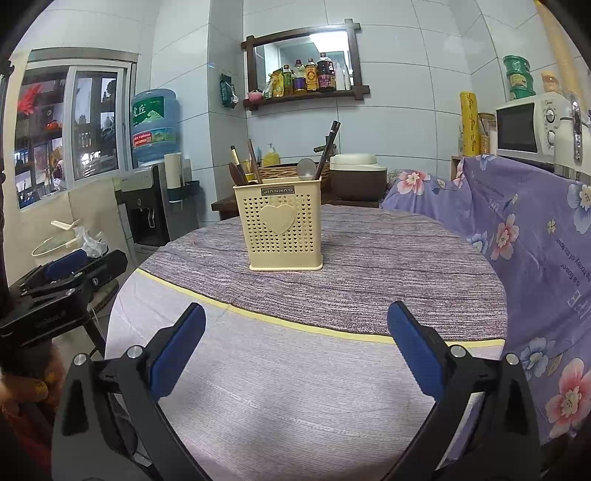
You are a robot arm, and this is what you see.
I need to know if the point at (334,298) is closer than 0.21 metres to the camera.
nope
distance camera the point at (410,105)
Tell me briefly.
Depth: 1.024 metres.
So how far away from us is the point at (335,61) in this picture? Tell me briefly.
About 0.986 metres.
depth from camera for the point at (269,109)
Answer in a sentence.
That's 1.270 metres.
Is the point at (308,147) nearer the camera than the point at (218,133), or is it the reverse? Answer in a sentence.
The point at (218,133) is closer to the camera.
